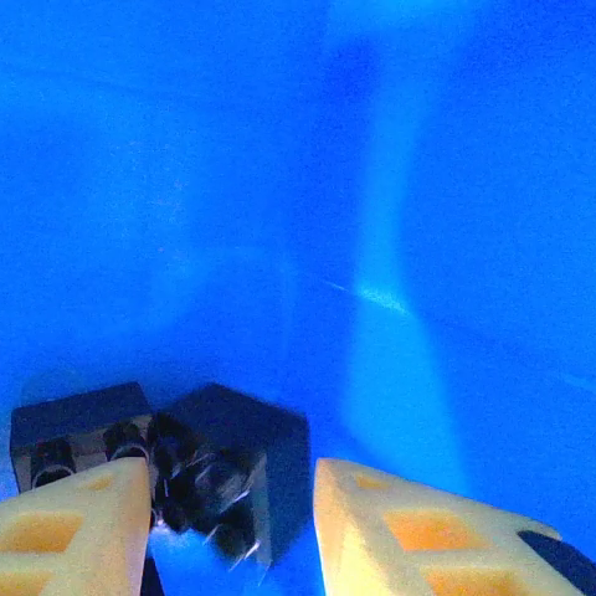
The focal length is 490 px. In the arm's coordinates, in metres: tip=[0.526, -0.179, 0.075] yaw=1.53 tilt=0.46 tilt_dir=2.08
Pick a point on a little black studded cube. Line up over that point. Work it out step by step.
Little black studded cube: pixel (253, 435)
Going straight down, the gripper lands at: (208, 452)
Offset right in the picture ≈ 0.011 m
Offset up in the picture ≈ 0.001 m
Picture right, in the arm's axes = (cos(yaw), sin(yaw)) = (cos(1.53), sin(1.53)) = (0.041, 0.999)
Picture up, in the arm's axes = (-sin(yaw), cos(yaw)) = (-0.999, 0.041)
Move = offset right × picture right + offset up × picture up = 0.011 × (0.041, 0.999) + 0.001 × (-0.999, 0.041) = (-0.001, 0.011) m
New position = tip + move = (0.526, -0.179) + (-0.001, 0.011) = (0.525, -0.168) m
Distance to move = √((-0.001)² + 0.011²) = 0.011 m
Already lined up (within 0.02 m)? 0.011 < 0.02, so yes
